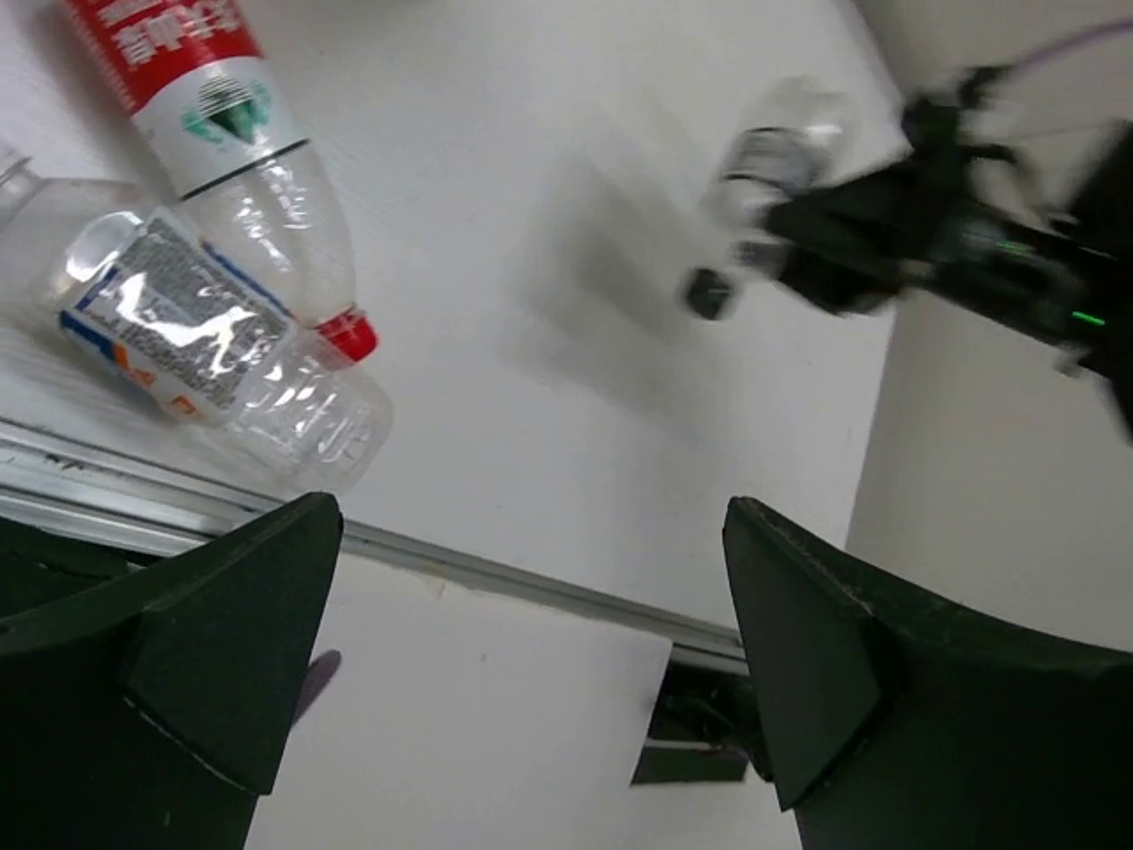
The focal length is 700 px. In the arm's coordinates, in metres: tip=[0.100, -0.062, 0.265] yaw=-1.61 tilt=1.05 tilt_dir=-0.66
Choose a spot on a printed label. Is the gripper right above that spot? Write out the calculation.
Printed label: at (183, 326)
Going straight down, the gripper lands at: (165, 427)
Error right in the picture ≈ -0.009 m, ignoring height (the point only appears right of the landing spot because of the viewpoint)
Error up in the picture ≈ 0.046 m
Picture right, in the arm's axes = (cos(yaw), sin(yaw)) = (cos(-1.61), sin(-1.61)) = (-0.039, -0.999)
Picture up, in the arm's axes = (-sin(yaw), cos(yaw)) = (0.999, -0.039)
Move = error right * picture right + error up * picture up = -0.009 * (-0.039, -0.999) + 0.046 * (0.999, -0.039) = (0.046, 0.007) m
New position = tip + move = (0.100, -0.062) + (0.046, 0.007) = (0.146, -0.055) m
Distance to move = sqrt(0.046^2 + 0.007^2) = 0.047 m
Lined up (within 0.02 m)? 0.047 >= 0.02, so no
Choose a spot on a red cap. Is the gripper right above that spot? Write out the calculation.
Red cap: at (351, 332)
Going straight down, the gripper lands at: (165, 427)
Error right in the picture ≈ 0.078 m
Error up in the picture ≈ 0.046 m
Picture right, in the arm's axes = (cos(yaw), sin(yaw)) = (cos(-1.61), sin(-1.61)) = (-0.039, -0.999)
Picture up, in the arm's axes = (-sin(yaw), cos(yaw)) = (0.999, -0.039)
Move = error right * picture right + error up * picture up = 0.078 * (-0.039, -0.999) + 0.046 * (0.999, -0.039) = (0.043, -0.080) m
New position = tip + move = (0.100, -0.062) + (0.043, -0.080) = (0.143, -0.142) m
Distance to move = sqrt(0.043^2 + (-0.080)^2) = 0.091 m
Lined up (within 0.02 m)? 0.091 >= 0.02, so no
